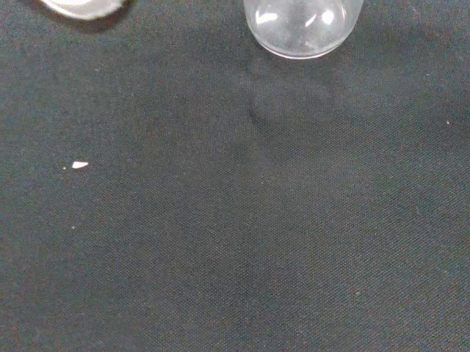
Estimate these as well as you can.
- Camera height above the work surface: 0.17 metres
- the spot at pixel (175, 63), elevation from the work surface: 0.00 metres
